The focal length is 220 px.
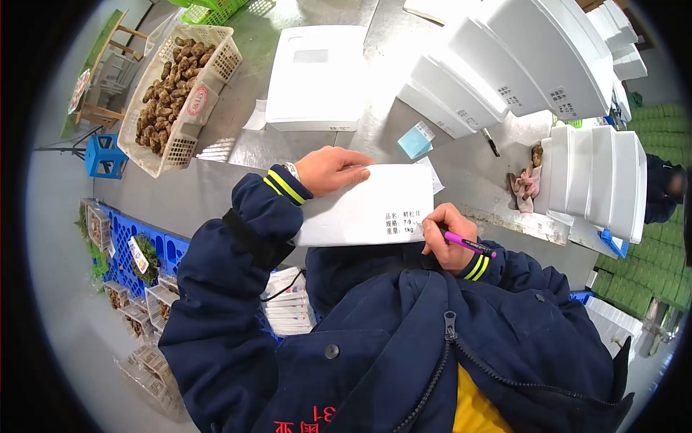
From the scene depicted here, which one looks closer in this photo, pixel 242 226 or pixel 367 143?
pixel 242 226

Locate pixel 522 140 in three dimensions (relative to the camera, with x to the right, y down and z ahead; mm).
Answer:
(585, -277, 619)

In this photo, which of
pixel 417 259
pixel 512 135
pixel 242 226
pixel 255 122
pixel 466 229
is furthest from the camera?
pixel 512 135

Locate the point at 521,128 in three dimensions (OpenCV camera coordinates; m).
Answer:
(0.584, -0.323, 0.610)

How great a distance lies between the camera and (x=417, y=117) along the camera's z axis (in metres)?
0.58

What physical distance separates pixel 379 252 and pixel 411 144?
0.35 metres

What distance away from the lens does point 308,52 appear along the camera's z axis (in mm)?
520

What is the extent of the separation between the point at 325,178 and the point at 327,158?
0.091 ft

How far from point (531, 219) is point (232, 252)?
2.991ft

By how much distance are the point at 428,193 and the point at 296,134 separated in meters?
0.41

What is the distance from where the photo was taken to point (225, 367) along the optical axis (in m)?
0.15

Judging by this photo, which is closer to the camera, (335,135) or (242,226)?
(242,226)

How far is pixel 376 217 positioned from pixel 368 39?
0.61 meters

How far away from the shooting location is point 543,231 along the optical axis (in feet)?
2.25

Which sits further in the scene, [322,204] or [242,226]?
[322,204]

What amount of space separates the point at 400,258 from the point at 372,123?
399 millimetres

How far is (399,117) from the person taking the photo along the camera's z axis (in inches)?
23.02

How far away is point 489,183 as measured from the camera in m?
0.64

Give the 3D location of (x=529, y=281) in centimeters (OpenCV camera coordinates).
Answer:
(26.6, 10.3, 26.7)

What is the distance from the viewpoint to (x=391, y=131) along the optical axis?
0.59 m

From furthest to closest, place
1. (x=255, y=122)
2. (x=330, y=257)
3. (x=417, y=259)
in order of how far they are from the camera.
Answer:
(x=255, y=122), (x=330, y=257), (x=417, y=259)

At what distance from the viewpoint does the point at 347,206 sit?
12.79 inches

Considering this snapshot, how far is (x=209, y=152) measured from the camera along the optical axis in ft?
1.85
